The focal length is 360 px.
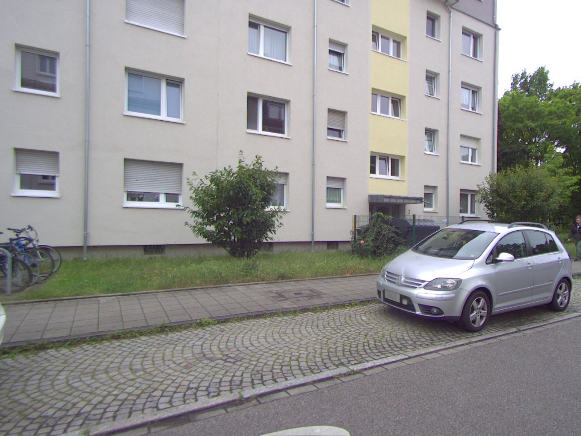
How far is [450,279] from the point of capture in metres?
5.20

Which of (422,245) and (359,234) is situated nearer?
(422,245)

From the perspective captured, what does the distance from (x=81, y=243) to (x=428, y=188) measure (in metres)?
14.9

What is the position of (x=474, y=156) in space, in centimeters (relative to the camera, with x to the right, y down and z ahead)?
(1031, -329, 1941)

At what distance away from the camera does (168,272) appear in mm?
7569

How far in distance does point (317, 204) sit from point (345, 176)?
1792 millimetres

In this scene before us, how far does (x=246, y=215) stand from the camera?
364 inches

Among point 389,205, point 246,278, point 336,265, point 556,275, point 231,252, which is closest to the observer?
point 556,275

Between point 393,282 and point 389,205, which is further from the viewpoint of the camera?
point 389,205

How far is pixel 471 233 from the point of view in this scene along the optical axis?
273 inches

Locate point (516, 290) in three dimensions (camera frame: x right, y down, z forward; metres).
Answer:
(3.73, 1.15, 5.66)

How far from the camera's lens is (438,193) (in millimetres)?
17755

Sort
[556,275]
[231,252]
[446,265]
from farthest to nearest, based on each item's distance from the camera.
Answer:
[231,252]
[556,275]
[446,265]

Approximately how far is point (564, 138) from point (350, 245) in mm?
28092

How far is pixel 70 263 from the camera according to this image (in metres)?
9.24

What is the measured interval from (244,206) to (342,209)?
5935 millimetres

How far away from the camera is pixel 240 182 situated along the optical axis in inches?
369

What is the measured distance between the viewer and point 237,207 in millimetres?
9475

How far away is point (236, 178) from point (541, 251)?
681cm

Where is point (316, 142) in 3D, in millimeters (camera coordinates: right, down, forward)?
(1096, -2951, 14493)

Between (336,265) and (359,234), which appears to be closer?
(336,265)

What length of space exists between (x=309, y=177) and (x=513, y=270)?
31.0ft

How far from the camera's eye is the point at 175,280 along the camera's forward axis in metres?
7.33
